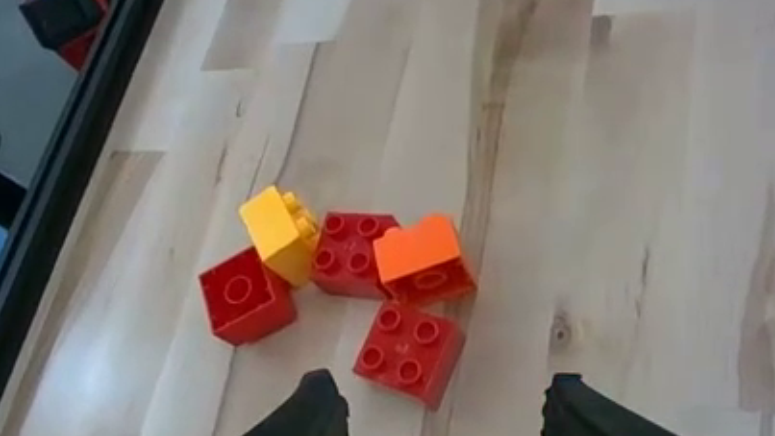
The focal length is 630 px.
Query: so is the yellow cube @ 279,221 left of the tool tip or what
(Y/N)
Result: Y.
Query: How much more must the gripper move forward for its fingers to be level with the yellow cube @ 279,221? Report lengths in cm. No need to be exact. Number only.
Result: 16
